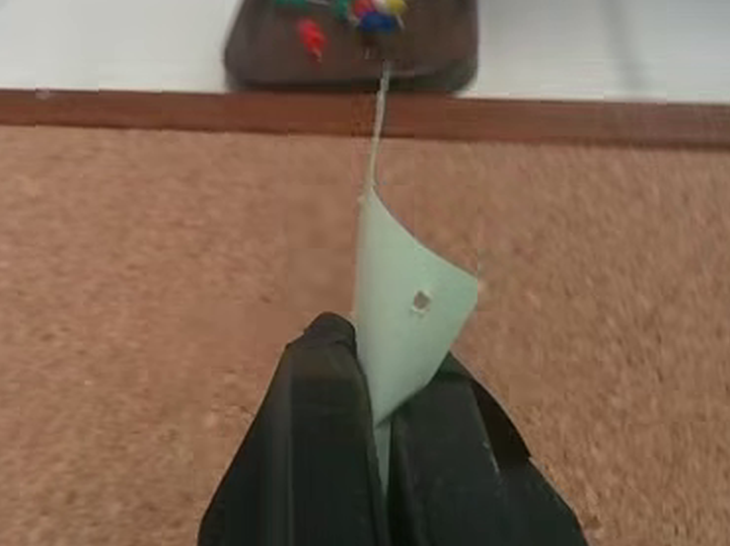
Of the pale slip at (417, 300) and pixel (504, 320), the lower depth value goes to the pale slip at (417, 300).
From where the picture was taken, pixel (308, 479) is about 6.3 cm away.
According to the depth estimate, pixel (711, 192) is 20.3 cm from the camera.
